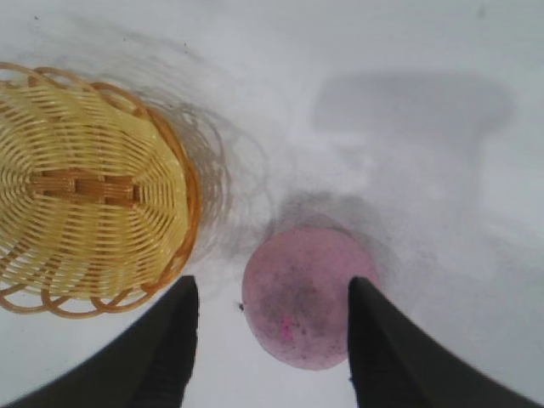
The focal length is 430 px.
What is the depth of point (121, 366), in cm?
7.7
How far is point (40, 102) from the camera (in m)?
0.228
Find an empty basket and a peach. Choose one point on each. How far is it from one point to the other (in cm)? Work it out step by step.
Empty basket: at (85, 191), depth ≈ 24.0 cm
Peach: at (308, 296), depth ≈ 17.4 cm
Offset in the image plane ≈ 12.4 cm
Depth offset = 24.0 - 17.4 = 6.6 cm
Total distance = √(offset in the image plane² + depth offset²) = √(12.4² + 6.6²) = 14.0 cm
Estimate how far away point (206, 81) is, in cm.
23.1
